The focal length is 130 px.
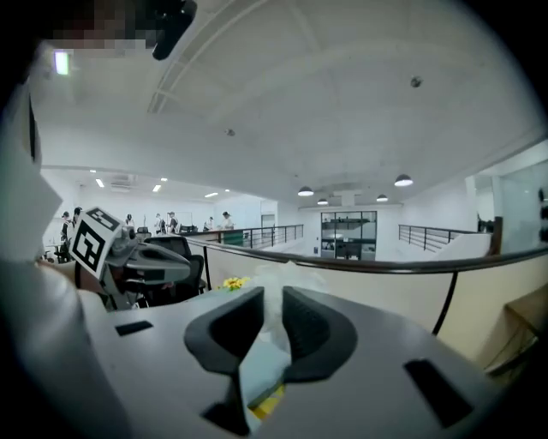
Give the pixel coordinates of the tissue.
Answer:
(271,297)

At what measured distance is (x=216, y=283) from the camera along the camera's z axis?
1.135 meters

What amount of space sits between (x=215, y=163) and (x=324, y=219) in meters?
6.022

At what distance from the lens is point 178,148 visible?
84.56 inches

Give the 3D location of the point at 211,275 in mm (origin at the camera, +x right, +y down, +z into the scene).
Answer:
(-653, 557, 1185)

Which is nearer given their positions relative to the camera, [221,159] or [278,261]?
[278,261]

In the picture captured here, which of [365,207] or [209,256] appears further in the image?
[365,207]

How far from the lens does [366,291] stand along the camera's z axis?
0.519 meters

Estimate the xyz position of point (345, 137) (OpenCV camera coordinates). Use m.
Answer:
(1.941, -2.300, 2.940)

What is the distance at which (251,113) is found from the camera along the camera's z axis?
2.295 metres

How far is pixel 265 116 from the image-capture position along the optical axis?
7.852 ft

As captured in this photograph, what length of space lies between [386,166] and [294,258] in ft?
18.553

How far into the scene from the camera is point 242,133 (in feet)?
9.528

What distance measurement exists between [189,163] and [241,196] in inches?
146.97

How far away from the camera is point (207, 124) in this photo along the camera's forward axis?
8.099ft

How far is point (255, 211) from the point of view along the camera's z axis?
593.4 centimetres

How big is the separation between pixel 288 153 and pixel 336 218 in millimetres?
4579

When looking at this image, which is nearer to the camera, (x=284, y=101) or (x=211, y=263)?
(x=211, y=263)

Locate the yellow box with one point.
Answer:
(266, 399)
